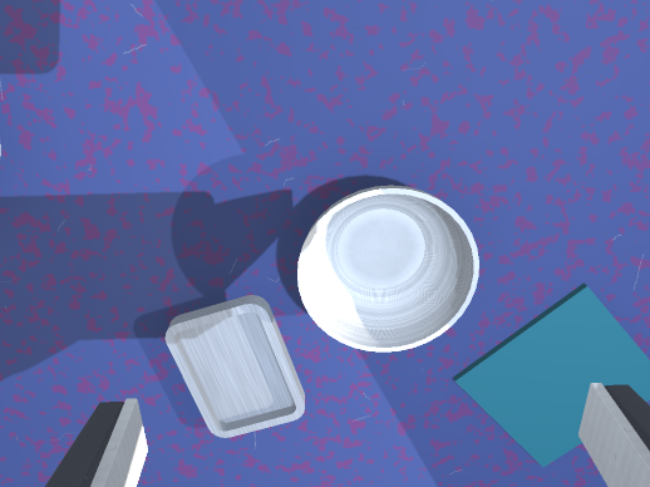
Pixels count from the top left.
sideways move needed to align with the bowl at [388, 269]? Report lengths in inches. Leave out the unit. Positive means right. +1.5
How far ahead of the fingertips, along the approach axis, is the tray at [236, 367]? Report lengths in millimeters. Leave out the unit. 209
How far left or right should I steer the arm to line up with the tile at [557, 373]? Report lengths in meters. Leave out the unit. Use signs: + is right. +0.154
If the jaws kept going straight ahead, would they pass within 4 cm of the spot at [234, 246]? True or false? false
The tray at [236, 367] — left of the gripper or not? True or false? true
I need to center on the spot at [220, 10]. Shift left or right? left
